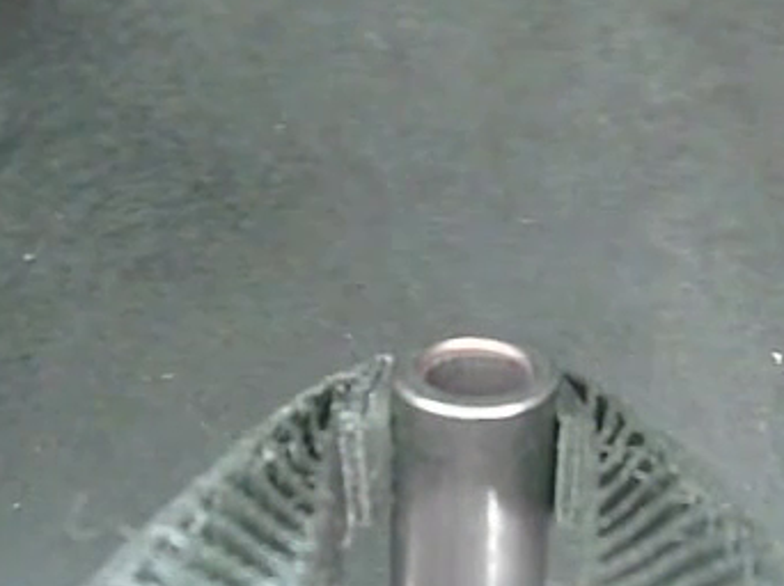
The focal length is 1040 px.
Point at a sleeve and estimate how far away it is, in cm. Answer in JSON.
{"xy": [473, 511], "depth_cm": 11.9}
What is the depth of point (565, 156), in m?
0.20
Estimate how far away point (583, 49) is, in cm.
20.0
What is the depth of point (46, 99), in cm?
20.4
